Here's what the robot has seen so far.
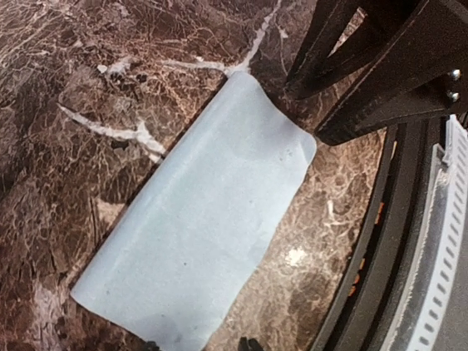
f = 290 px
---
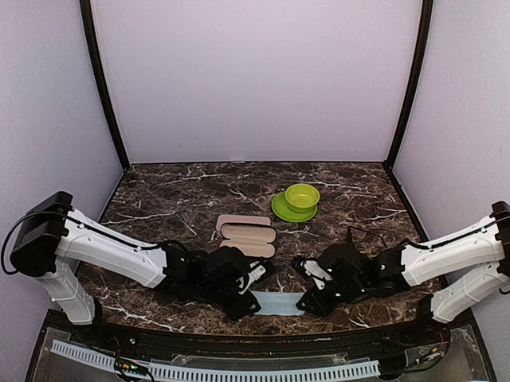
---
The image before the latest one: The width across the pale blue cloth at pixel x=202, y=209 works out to 6.5 centimetres.
